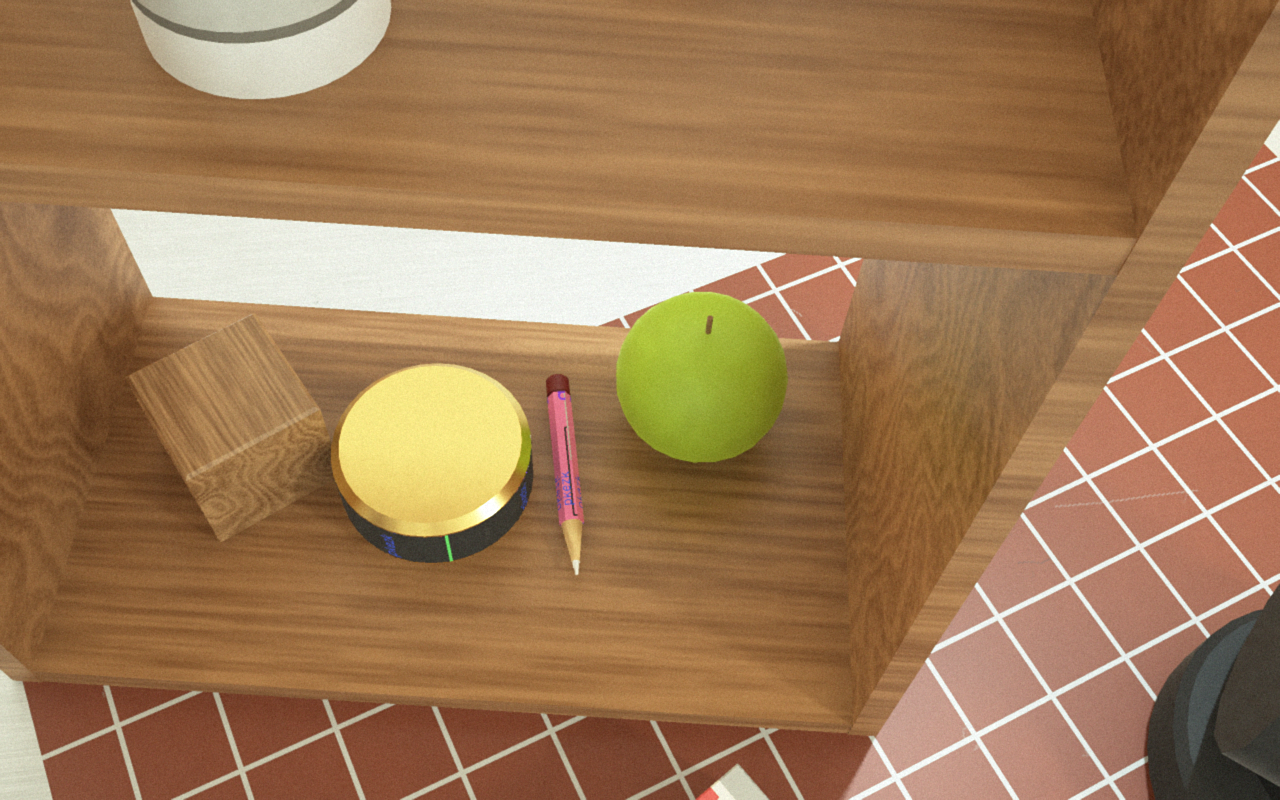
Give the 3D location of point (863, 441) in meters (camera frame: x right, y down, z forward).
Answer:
(0.094, 0.017, 0.530)

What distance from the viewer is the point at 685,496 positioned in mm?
564

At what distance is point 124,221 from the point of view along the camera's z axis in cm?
65.0

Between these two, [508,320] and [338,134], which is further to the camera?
[508,320]

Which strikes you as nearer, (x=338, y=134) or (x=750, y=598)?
(x=338, y=134)

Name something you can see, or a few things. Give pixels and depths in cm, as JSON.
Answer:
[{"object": "can", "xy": [433, 463], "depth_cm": 52.9}]

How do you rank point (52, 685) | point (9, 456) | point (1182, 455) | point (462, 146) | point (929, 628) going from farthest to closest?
point (1182, 455) → point (52, 685) → point (9, 456) → point (929, 628) → point (462, 146)

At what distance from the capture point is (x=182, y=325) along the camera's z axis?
0.60 metres

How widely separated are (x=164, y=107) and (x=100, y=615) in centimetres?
33.1

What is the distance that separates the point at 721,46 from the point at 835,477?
0.33 meters

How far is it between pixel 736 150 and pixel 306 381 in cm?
37.7

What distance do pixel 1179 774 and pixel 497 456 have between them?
0.30 m

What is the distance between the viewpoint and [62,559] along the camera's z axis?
532 mm

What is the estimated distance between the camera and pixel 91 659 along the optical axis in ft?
1.69

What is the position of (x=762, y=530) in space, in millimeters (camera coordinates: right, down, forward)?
(54, 58, 557)

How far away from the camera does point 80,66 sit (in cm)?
26.3

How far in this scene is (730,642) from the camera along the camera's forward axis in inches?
20.81

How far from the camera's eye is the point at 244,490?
1.720 ft
